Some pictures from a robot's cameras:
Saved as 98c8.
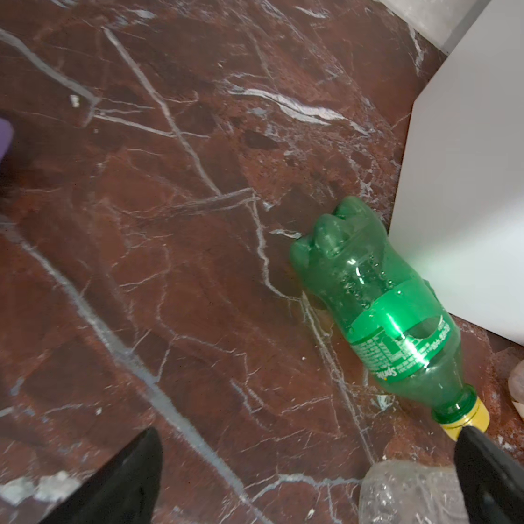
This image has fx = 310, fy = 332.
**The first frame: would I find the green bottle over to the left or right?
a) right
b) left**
a

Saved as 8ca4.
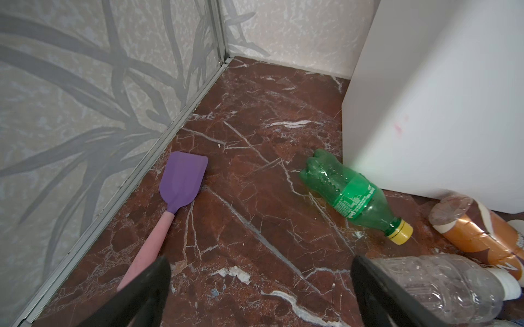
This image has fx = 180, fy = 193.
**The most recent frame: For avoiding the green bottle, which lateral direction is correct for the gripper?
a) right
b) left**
b

